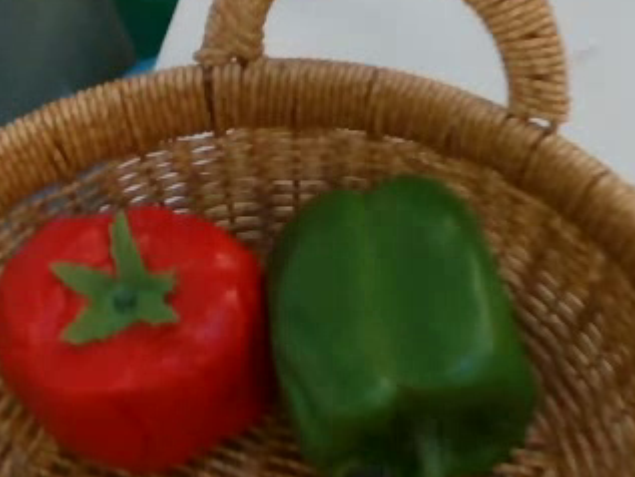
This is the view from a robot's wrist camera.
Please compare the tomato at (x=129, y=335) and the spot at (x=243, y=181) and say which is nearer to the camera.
The tomato at (x=129, y=335).
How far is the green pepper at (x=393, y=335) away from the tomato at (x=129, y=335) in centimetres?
Approximately 7.0cm.
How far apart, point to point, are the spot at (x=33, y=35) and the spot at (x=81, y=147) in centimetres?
Approximately 35.0cm.
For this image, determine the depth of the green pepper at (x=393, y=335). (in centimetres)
Approximately 31.0cm.
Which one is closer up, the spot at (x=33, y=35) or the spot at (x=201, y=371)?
The spot at (x=201, y=371).
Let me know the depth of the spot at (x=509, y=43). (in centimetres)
Approximately 32.6cm.
